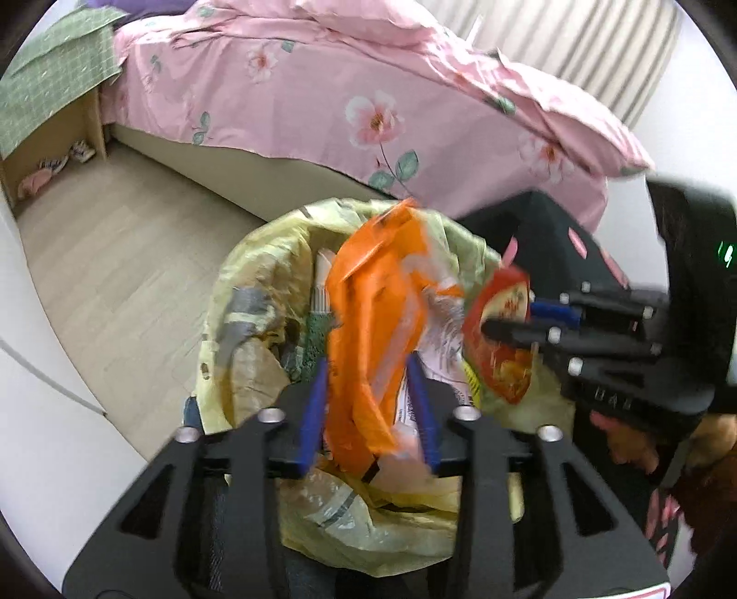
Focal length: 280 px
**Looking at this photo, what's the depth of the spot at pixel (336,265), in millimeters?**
About 148 mm

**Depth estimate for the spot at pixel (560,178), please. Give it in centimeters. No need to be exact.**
About 38 cm

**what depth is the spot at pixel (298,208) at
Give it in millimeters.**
About 683 mm

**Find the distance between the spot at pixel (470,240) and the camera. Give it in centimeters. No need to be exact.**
About 21 cm

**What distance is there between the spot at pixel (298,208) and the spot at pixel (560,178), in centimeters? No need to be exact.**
About 60 cm

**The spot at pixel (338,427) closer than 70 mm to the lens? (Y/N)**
N

